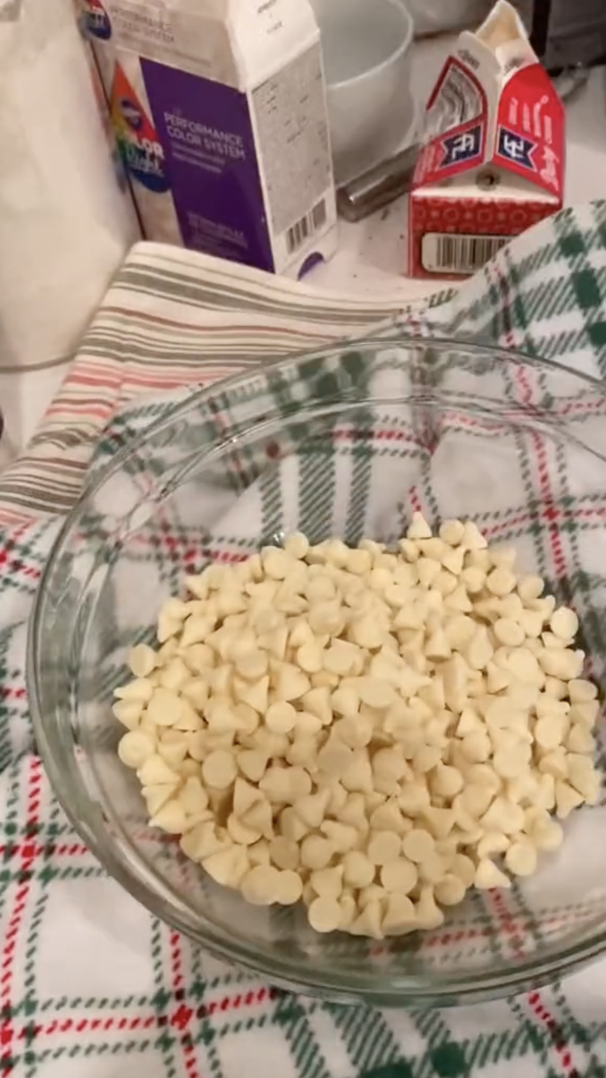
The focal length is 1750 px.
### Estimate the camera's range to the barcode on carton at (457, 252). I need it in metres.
0.778 metres

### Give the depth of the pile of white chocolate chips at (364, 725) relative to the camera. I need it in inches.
24.6 inches

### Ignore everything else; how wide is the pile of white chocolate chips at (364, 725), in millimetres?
171 millimetres

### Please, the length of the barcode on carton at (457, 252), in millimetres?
38 millimetres

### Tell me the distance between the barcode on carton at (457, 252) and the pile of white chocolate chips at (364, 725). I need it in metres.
0.252 metres

